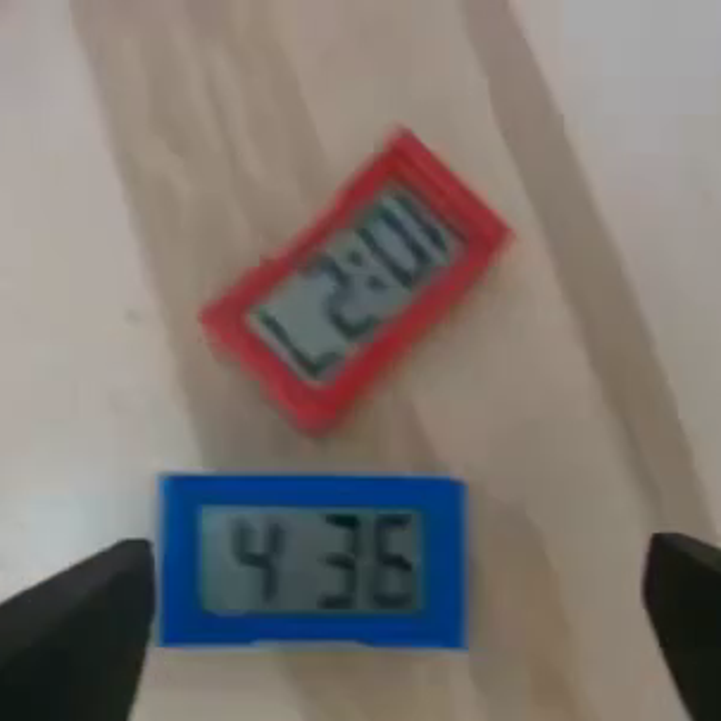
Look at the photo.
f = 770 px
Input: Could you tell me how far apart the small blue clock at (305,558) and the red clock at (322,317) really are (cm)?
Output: 5.1 cm
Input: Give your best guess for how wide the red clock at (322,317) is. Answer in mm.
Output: 34 mm
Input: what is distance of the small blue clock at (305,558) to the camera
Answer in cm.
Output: 16.0 cm
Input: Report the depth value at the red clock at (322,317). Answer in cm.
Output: 16.7 cm
